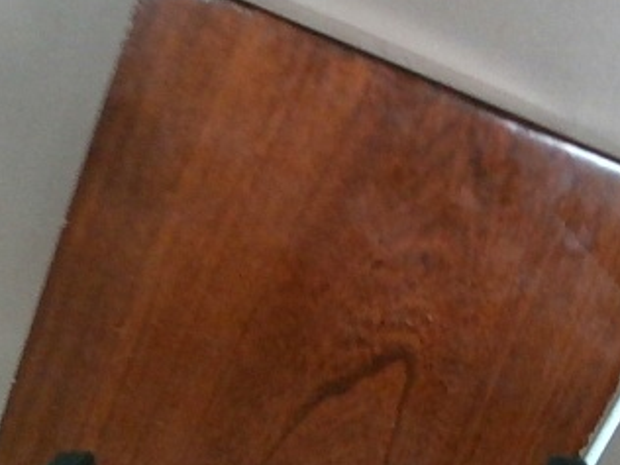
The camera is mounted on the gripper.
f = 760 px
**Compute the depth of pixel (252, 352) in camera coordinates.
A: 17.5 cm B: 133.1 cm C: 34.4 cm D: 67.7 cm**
C

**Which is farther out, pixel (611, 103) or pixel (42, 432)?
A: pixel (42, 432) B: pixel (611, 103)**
B

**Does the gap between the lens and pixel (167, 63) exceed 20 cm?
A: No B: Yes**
B

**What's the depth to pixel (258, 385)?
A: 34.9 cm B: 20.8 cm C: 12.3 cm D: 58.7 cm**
A

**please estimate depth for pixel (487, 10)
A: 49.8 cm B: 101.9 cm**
A

